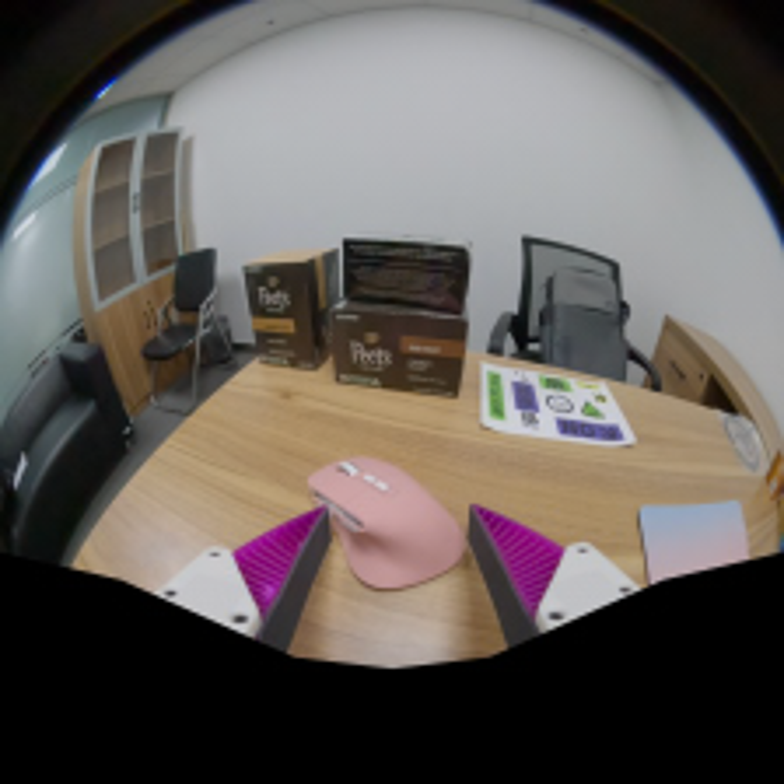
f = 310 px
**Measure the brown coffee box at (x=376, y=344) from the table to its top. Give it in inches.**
3.9 in

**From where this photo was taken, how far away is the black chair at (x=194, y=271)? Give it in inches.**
58.3 in

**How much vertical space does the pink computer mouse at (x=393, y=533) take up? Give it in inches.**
1.8 in

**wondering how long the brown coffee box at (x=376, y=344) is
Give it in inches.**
5.8 in

